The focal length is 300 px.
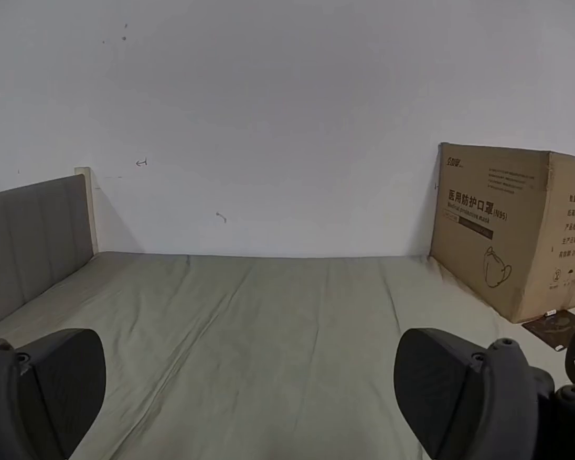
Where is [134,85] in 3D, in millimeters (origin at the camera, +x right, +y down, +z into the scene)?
(-609, -576, 993)

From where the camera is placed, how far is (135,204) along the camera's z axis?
1132 mm

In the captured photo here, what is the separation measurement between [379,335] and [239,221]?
0.703 metres

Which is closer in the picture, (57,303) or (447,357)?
(447,357)

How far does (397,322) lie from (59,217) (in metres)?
1.152

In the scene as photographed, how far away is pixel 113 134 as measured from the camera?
1.041m

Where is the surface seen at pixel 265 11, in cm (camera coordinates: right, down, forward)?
(-6.4, -84.6, 95.3)

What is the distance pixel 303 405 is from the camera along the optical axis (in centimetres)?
49.8

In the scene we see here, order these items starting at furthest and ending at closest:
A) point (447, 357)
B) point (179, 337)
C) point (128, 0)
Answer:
point (128, 0), point (179, 337), point (447, 357)

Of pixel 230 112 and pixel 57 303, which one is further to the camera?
pixel 230 112

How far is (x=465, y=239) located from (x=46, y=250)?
4.890 ft

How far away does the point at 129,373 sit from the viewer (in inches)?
20.32

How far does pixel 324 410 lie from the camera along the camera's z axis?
0.485 meters

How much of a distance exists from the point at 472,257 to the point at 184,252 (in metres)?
1.126

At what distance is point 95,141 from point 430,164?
1.440 m

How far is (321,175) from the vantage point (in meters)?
1.156

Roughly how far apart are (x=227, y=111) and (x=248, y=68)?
18.6cm

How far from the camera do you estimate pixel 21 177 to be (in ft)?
3.430

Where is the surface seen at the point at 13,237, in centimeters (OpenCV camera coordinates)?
(-79.6, 4.7, 62.8)

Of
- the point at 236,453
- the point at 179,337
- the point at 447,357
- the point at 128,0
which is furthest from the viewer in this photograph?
the point at 128,0

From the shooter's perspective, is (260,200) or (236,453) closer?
(236,453)

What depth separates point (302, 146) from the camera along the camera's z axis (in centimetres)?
111.9

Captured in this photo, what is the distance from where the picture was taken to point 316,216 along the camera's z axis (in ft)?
3.939
